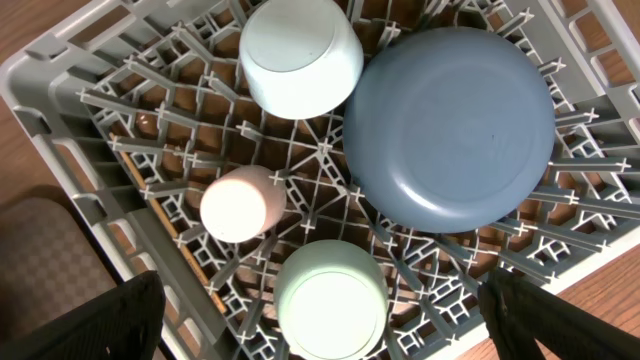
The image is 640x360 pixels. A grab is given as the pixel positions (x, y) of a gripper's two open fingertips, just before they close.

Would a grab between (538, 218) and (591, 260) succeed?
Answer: No

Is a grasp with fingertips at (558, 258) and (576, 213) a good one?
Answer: Yes

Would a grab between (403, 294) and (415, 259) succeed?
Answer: Yes

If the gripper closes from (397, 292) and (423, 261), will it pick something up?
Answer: Yes

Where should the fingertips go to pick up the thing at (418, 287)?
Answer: [[400, 289], [419, 264]]

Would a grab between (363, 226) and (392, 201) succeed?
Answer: No

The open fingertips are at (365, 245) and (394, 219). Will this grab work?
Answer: Yes

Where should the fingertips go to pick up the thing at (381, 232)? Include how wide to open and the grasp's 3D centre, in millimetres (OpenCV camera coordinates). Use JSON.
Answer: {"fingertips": [[367, 241], [391, 221]], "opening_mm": 35, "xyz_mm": [70, 59, 364]}

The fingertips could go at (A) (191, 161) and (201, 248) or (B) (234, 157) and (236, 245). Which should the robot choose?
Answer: B

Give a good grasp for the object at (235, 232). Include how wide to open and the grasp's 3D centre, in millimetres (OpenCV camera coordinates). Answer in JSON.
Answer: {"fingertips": [[231, 160], [263, 243]], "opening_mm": 83, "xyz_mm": [-65, 22, 304]}

